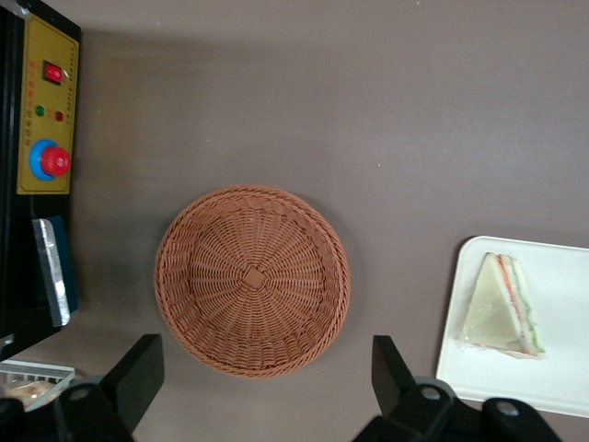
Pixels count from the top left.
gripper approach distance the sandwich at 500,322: 0.309 m.
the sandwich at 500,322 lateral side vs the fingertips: Right.
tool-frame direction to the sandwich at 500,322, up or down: Down.
